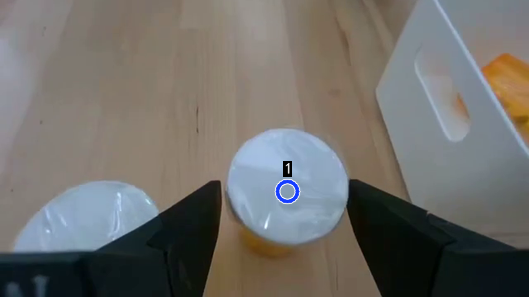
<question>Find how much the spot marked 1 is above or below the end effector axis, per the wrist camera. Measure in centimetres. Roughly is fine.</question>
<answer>Moving 1 centimetre up aligns it.</answer>
